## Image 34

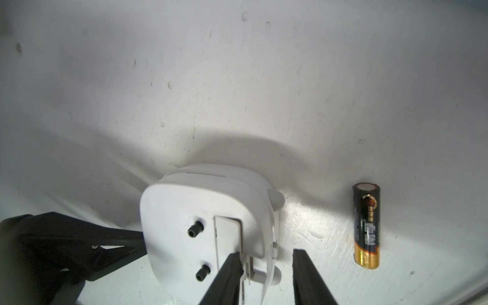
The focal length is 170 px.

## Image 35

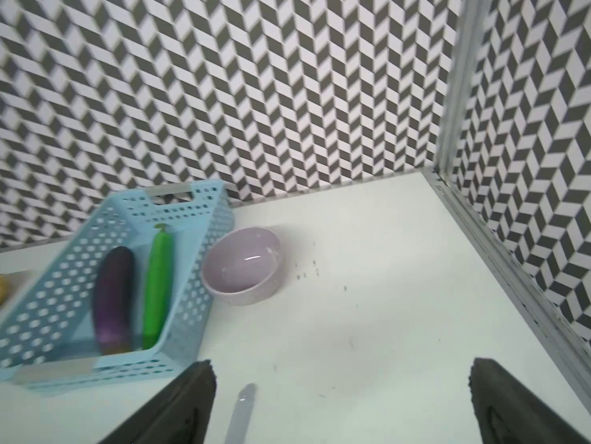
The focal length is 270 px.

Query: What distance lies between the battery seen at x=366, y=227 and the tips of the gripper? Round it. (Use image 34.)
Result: 7 cm
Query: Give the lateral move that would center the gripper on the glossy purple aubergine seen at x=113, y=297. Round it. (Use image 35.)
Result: 31 cm left
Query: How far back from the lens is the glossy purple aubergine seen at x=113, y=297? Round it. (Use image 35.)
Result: 38 cm
